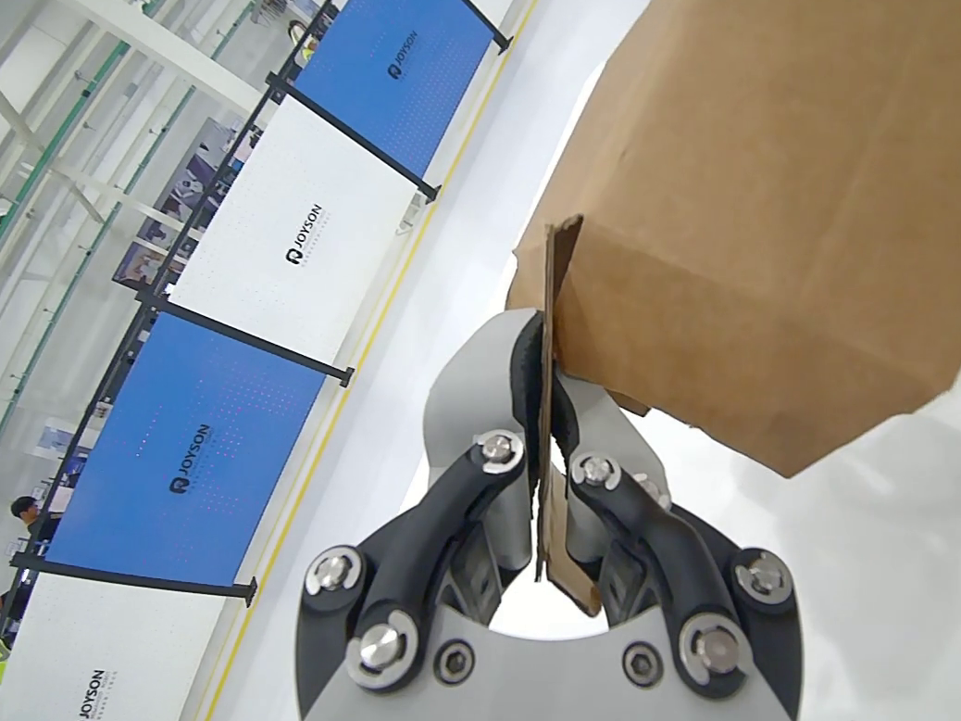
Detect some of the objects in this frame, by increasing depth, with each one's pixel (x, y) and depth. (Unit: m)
- blue barrier banner: [180, 477], 2.275 m
- white barrier banner: [291, 256], 2.538 m

